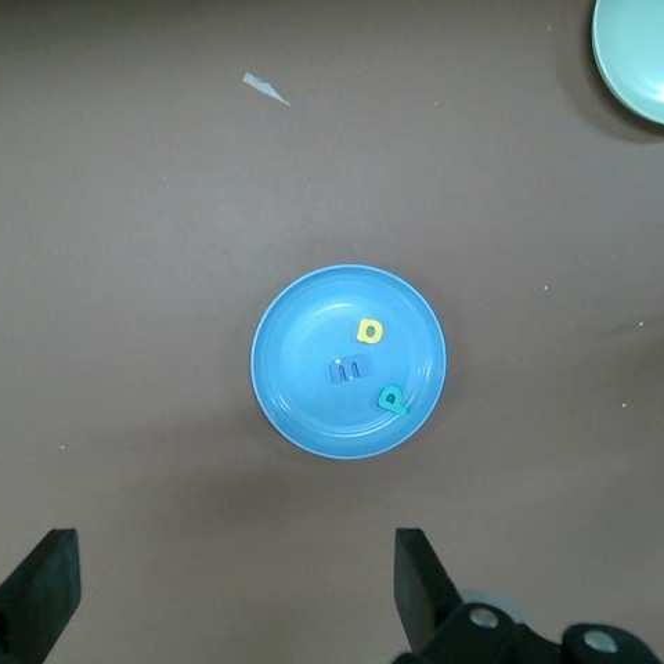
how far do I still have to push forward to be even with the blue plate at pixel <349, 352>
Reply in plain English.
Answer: 394 mm along the approach axis.
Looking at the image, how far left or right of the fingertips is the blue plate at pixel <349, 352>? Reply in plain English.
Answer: About 89 mm right.
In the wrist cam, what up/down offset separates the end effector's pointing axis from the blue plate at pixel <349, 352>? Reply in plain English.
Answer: You need 13 mm up.
